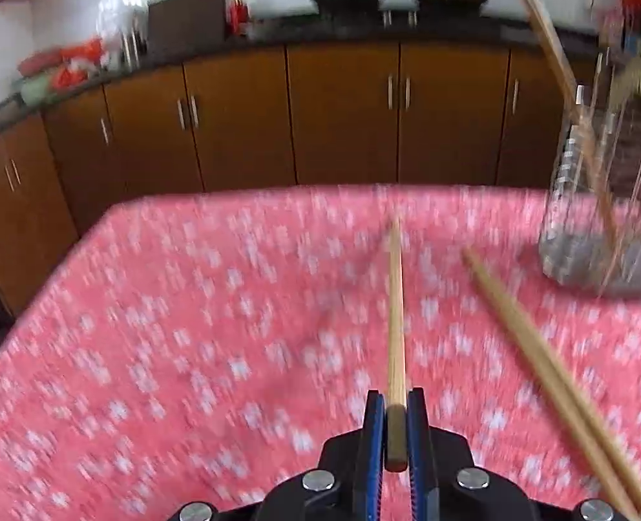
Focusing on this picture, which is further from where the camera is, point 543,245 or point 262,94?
point 262,94

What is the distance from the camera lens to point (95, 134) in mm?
1410

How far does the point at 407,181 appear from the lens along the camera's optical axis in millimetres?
1427

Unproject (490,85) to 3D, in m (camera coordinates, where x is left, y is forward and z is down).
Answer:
(-0.548, 1.181, -0.614)

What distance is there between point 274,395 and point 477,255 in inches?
7.26

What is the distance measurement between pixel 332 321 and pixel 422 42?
3.953ft

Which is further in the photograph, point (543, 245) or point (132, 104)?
point (132, 104)

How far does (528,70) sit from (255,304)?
1.318m

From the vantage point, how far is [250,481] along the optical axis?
0.162 metres

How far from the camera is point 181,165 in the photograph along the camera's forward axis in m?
1.469

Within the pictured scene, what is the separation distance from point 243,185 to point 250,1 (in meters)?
0.920

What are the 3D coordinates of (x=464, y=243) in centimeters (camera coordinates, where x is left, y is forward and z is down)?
(-11.4, 30.3, -1.5)

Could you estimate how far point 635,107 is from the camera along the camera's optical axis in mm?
186

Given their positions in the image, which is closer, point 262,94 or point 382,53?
point 382,53

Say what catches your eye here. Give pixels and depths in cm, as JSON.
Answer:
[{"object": "red floral tablecloth", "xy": [190, 348], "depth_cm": 23.8}]

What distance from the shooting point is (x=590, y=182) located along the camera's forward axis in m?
0.217

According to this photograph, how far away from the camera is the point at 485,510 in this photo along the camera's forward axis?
0.059 meters

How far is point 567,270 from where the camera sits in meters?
0.247
